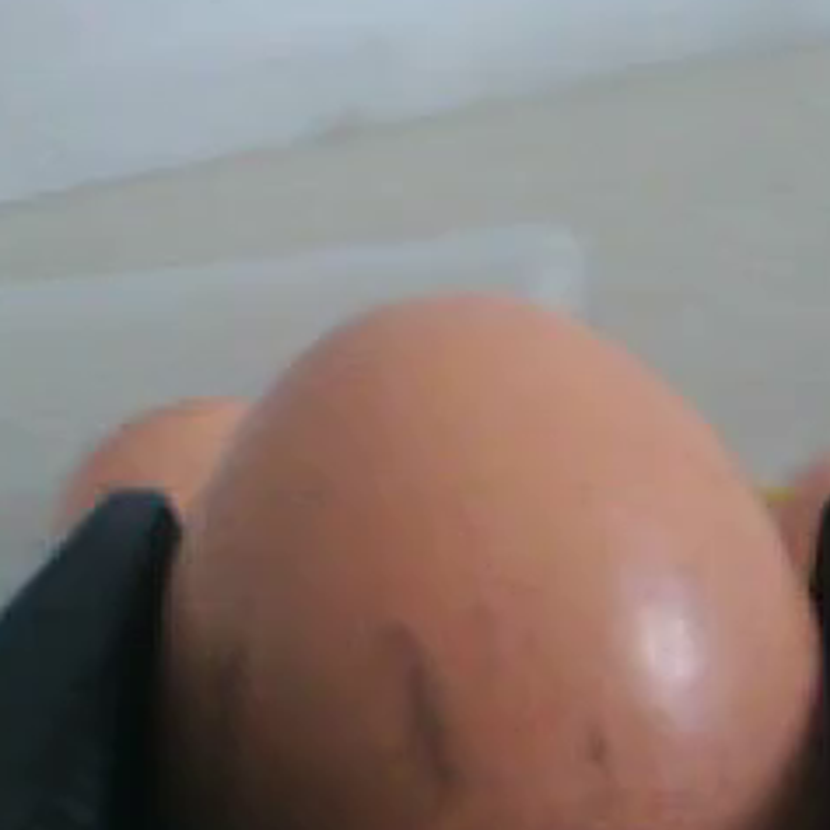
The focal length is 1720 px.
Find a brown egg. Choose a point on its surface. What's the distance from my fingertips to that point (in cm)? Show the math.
Where the fingertips would meet: at (503, 663), depth ≈ 12.0 cm
Brown egg: at (495, 719), depth ≈ 8.3 cm
Ahead = object depth - fingertip depth = 8.3 - 12.0 = -3.7 cm
Right of the fingertips ≈ 0.0 cm
Down from the fingertips ≈ -0.7 cm
Total distance = √(ahead² + right² + down²) = √((-3.7)² + 0.0² + (-0.7)²) = 3.8 cm
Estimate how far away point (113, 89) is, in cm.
58.4
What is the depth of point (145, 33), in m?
0.567
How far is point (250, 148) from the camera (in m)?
0.596
